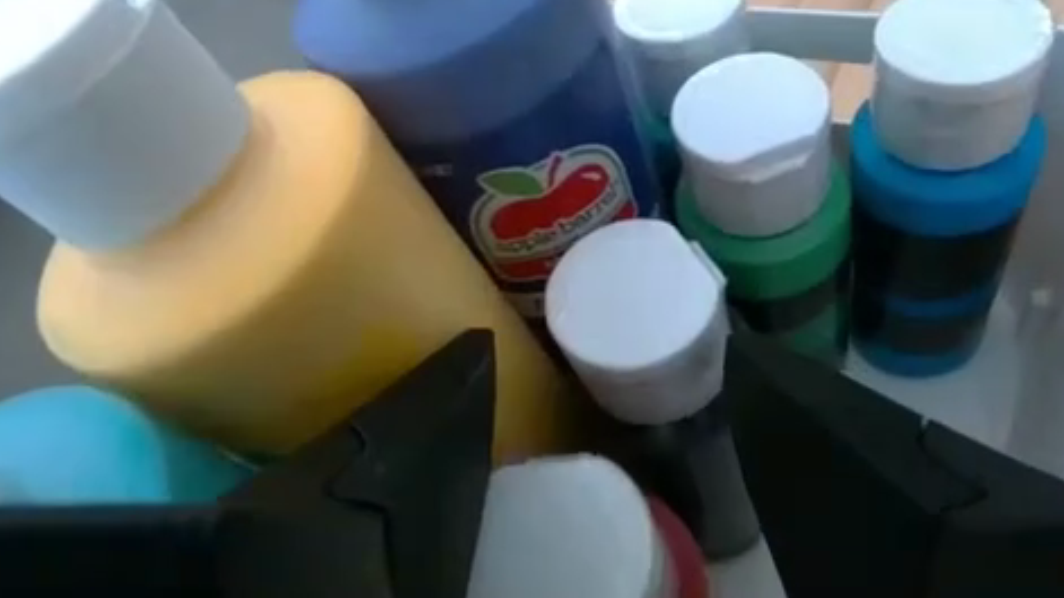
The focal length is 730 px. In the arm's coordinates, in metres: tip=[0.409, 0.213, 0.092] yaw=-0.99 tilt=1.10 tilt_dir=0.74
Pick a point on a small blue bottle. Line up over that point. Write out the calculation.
Small blue bottle: pixel (455, 16)
Going straight down, the gripper lands at: (615, 368)
Error right in the image ≈ -0.010 m
Error up in the image ≈ 0.032 m
Image right, in the arm's axes = (cos(yaw), sin(yaw)) = (cos(-0.99), sin(-0.99)) = (0.549, -0.836)
Image up, in the arm's axes = (-sin(yaw), cos(yaw)) = (0.836, 0.549)
Move = error right × image right + error up × image up = -0.010 × (0.549, -0.836) + 0.032 × (0.836, 0.549) = (0.021, 0.026) m
New position = tip + move = (0.409, 0.213) + (0.021, 0.026) = (0.430, 0.239) m
Length of the move = √(0.021² + 0.026²) = 0.033 m
Already lined up (within 0.02 m)? 0.033 ≥ 0.02, so no
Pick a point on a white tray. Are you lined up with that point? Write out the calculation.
White tray: pixel (1017, 400)
Going straight down, the gripper lands at: (615, 368)
Error right in the image ≈ 0.081 m
Error up in the image ≈ 0.031 m (measured in the arm's xy plane; from this camera angle, the point appears below the landing spot)
Image right, in the arm's axes = (cos(yaw), sin(yaw)) = (cos(-0.99), sin(-0.99)) = (0.549, -0.836)
Image up, in the arm's axes = (-sin(yaw), cos(yaw)) = (0.836, 0.549)
Move = error right × image right + error up × image up = 0.081 × (0.549, -0.836) + 0.031 × (0.836, 0.549) = (0.070, -0.051) m
New position = tip + move = (0.409, 0.213) + (0.070, -0.051) = (0.479, 0.162) m
Length of the move = √(0.070² + (-0.051)²) = 0.087 m
Lined up (within 0.02 m)? 0.087 ≥ 0.02, so no
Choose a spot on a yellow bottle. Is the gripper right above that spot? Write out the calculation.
Yellow bottle: pixel (263, 278)
Going straight down, the gripper lands at: (615, 368)
Error right in the image ≈ -0.029 m
Error up in the image ≈ -0.010 m (measured in the arm's xy plane; from this camera angle, the point appears above the landing spot)
Image right, in the arm's axes = (cos(yaw), sin(yaw)) = (cos(-0.99), sin(-0.99)) = (0.549, -0.836)
Image up, in the arm's axes = (-sin(yaw), cos(yaw)) = (0.836, 0.549)
Move = error right × image right + error up × image up = -0.029 × (0.549, -0.836) + (-0.010) × (0.836, 0.549) = (-0.024, 0.019) m
New position = tip + move = (0.409, 0.213) + (-0.024, 0.019) = (0.385, 0.232) m
Length of the move = √((-0.024)² + 0.019²) = 0.031 m
Lined up (within 0.02 m)? 0.031 ≥ 0.02, so no
